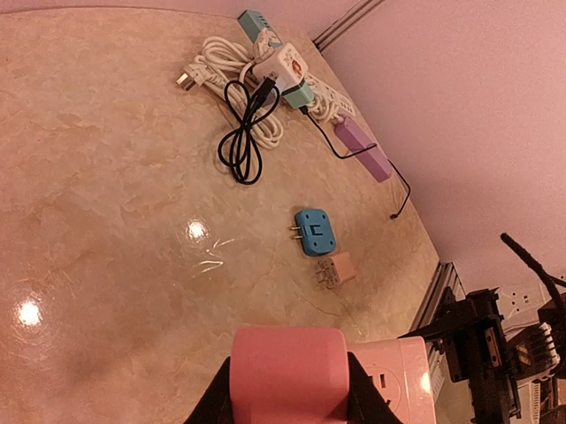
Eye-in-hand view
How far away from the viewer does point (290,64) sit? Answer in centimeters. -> It's roughly 42.7 cm from the lens.
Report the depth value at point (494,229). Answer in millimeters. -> Close to 689 mm.
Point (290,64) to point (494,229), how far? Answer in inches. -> The distance is about 25.8 in.
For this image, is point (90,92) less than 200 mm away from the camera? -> No.
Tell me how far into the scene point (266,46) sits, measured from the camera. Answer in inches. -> Somewhere near 16.9 in.
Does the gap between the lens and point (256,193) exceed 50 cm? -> No.
